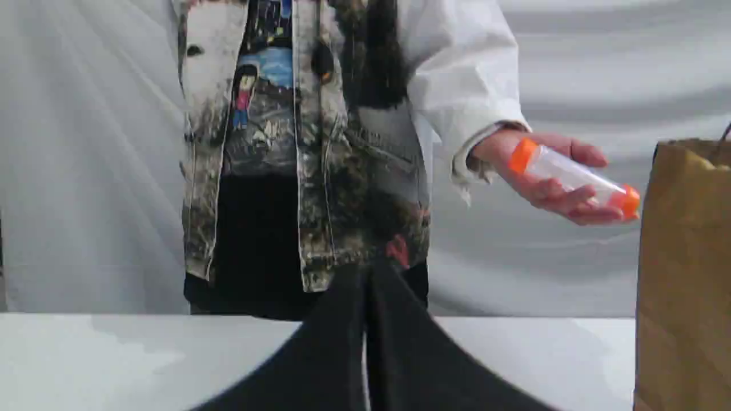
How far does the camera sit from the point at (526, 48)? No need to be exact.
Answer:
approximately 105 centimeters
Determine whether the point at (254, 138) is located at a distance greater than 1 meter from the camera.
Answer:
no
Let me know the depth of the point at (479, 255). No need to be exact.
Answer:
approximately 121 centimeters
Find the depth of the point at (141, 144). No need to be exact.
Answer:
approximately 120 centimeters
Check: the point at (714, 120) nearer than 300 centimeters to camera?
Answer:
yes
